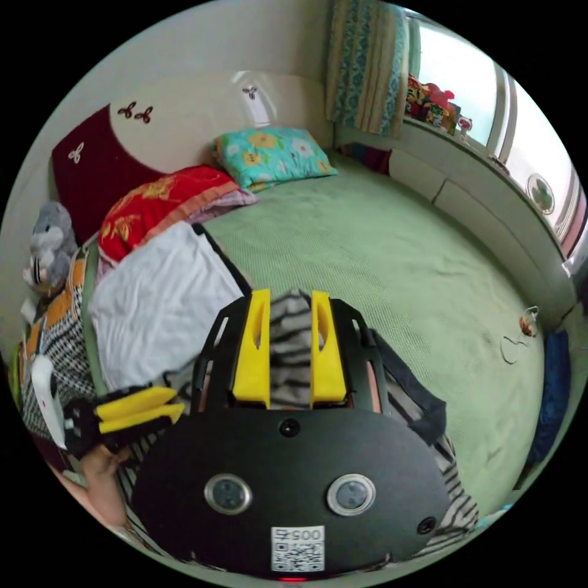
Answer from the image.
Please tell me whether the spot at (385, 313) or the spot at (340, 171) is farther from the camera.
spot at (340, 171)
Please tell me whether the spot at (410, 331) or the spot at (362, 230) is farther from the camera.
spot at (362, 230)
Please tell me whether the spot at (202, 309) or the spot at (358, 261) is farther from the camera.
spot at (358, 261)
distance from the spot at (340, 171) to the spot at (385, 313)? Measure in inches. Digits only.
39.1
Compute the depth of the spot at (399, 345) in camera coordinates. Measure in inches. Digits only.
12.6
